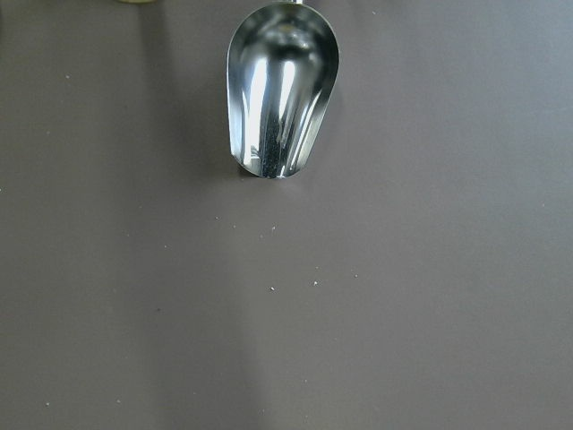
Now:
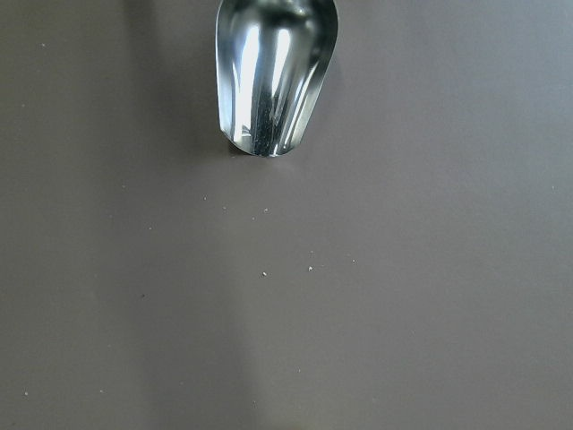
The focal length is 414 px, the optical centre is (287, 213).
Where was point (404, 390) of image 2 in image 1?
[406, 399]
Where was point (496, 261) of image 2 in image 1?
[492, 275]
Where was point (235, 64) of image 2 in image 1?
[244, 92]
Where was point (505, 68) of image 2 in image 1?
[496, 94]
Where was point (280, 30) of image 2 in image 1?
[286, 62]
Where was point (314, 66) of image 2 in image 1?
[318, 94]
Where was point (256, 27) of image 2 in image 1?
[264, 59]
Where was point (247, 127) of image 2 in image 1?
[256, 150]
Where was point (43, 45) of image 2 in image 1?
[67, 77]
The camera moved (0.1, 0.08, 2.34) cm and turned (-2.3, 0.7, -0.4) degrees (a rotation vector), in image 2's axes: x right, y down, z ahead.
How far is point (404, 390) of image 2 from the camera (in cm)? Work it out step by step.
Same point in image 1: (406, 399)
Lens distortion: small
Without the rotation = (406, 399) rotated by (2.3, -0.7, 0.4) degrees = (397, 380)
Parallax in y = 380 − 390 = -10 px
Pixels from centre = 380 − 213 = 167 px
Depth = (focal length × move down − pixels from centre × move ahead) / parallax = (414 × 0.08 − 167 × 2.34) / (-10) = (33.12 − 390.78) / (-10) = -357.66 / (-10) = 35.8 cm
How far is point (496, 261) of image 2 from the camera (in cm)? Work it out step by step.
Same point in image 1: (492, 275)
Lens distortion: small
Without the rotation = (492, 275) rotated by (2.3, -0.7, 0.4) degrees = (484, 259)
Parallax in x = 484 − 496 = -12 px
Pixels from centre = 484 − 287 = 197 px
Depth = (focal length × move right − pixels from centre × move ahead) / parallax = (414 × 0.1 − 197 × 2.34) / (-12) = (41.4 − 460.98) / (-12) = -419.58 / (-12) = 35.0 cm
